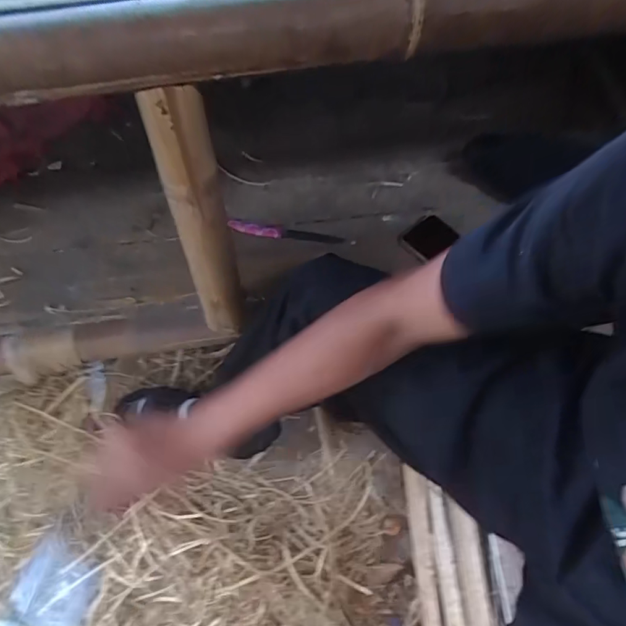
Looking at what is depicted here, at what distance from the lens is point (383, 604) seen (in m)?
0.71

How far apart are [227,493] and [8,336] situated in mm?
431

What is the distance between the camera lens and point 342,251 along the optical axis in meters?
0.75

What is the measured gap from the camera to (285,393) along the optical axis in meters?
0.42

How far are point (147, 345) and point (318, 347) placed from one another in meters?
0.38

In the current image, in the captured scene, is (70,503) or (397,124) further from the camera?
(397,124)

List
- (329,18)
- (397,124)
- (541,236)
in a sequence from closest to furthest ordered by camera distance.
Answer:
1. (541,236)
2. (329,18)
3. (397,124)

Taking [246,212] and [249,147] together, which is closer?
[246,212]

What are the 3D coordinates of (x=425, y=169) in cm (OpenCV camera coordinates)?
(18.9, -24.2, 82.1)

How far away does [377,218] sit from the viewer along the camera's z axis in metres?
0.78

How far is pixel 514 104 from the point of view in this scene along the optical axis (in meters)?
0.82

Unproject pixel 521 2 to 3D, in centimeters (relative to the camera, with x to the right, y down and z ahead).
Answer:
(15.8, -23.7, 38.4)

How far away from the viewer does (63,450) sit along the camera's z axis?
31.62 inches

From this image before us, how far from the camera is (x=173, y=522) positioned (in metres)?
0.69

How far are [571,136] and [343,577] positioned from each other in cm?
77.9

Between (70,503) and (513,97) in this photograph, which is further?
(513,97)

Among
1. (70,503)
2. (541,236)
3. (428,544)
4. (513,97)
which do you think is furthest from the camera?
(513,97)

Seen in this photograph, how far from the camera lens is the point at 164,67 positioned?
368 mm

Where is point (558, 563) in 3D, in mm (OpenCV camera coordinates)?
(204, 210, 382)

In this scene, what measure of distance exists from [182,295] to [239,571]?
1.435 feet

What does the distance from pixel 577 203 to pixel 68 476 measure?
815 mm

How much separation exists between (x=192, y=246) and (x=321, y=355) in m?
0.22

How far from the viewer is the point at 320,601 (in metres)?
0.68
